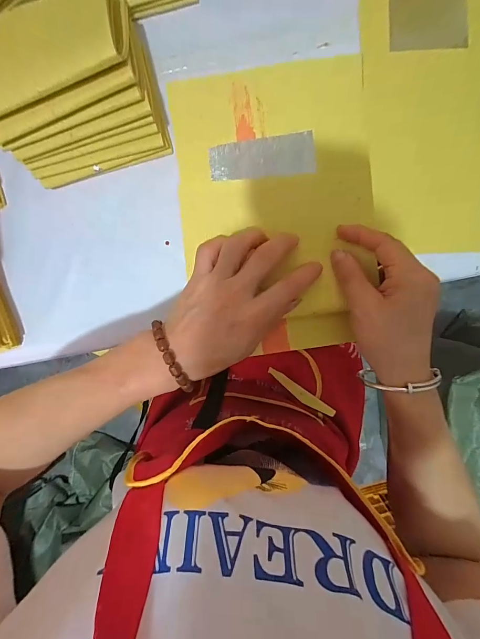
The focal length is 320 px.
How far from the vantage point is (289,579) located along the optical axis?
0.159m

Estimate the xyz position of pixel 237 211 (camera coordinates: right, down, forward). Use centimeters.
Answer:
(-0.2, -9.0, 26.2)

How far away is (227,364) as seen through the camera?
0.239m

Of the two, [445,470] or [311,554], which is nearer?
[311,554]

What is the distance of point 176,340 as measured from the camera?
23.2 centimetres

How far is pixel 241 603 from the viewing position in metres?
0.152

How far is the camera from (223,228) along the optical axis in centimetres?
26.3

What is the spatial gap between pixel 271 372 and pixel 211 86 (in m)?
0.350

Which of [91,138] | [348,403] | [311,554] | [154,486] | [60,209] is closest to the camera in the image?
[311,554]

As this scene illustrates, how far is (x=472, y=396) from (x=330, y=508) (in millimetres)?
780

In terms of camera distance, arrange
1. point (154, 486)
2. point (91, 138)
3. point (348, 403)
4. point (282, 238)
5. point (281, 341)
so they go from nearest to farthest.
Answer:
point (154, 486), point (282, 238), point (281, 341), point (91, 138), point (348, 403)

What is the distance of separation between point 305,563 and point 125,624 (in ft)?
0.296

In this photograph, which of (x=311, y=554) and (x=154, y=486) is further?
(x=154, y=486)

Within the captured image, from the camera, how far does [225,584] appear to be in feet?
0.519

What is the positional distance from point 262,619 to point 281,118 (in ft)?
1.059

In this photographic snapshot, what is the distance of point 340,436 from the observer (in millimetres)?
472

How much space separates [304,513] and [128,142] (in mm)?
404

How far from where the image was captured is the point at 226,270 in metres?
0.236

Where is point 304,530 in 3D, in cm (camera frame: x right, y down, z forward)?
(3.7, 12.2, 18.2)

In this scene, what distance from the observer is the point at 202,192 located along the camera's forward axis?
258 millimetres

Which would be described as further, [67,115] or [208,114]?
[67,115]

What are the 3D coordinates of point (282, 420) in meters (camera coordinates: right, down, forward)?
(0.058, 0.137, 0.426)

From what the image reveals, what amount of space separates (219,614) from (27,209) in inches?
17.76
